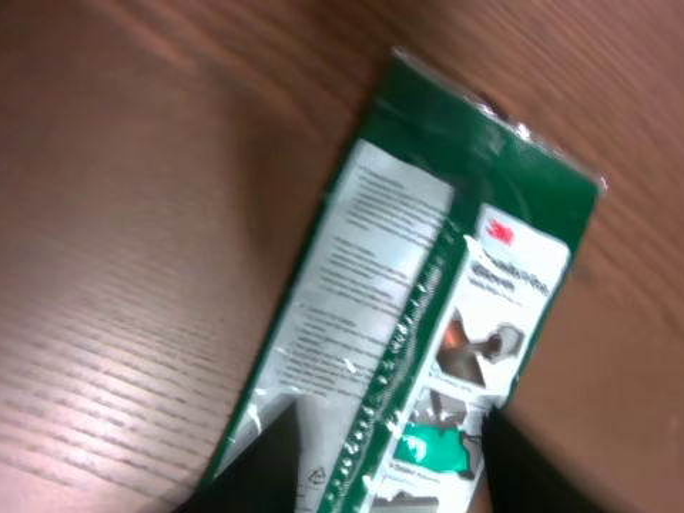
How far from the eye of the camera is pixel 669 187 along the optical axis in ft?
0.887

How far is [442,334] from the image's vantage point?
22.8cm

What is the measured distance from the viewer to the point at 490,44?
0.233 m

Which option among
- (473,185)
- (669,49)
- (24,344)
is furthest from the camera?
(669,49)

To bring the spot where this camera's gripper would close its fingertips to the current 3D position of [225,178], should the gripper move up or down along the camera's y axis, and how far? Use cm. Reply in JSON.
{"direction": "up", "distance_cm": 6.8}

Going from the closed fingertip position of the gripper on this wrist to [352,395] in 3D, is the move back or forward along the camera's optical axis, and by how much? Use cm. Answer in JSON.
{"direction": "forward", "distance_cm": 12.5}

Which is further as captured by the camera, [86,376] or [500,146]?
[500,146]

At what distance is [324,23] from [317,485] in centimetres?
21.3

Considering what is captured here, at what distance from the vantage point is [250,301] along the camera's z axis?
216mm

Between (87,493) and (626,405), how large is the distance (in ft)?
0.978

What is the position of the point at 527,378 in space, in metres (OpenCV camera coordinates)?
(0.107, 0.070, 0.257)

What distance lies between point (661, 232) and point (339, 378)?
0.727 feet

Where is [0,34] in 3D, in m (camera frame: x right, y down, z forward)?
(-0.126, -0.083, 0.185)

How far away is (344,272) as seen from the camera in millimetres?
218

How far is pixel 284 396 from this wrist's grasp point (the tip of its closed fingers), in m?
0.131

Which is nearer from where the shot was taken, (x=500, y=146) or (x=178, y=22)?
(x=178, y=22)

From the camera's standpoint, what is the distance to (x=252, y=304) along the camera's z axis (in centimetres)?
21.6

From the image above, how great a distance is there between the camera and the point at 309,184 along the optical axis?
218 mm

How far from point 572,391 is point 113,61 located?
11.36 inches

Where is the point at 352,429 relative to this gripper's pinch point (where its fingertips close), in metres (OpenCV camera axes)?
(-0.003, 0.048, 0.125)

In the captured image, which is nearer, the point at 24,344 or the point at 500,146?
the point at 24,344

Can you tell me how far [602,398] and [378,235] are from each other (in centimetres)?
18.2

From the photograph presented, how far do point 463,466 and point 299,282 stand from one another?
0.129 meters

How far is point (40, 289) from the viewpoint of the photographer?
19.6 cm

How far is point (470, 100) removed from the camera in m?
0.232

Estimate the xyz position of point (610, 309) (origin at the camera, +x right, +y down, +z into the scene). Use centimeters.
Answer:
(16.4, 3.3, 26.7)

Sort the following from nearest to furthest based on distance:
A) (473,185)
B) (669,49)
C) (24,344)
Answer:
(24,344), (473,185), (669,49)
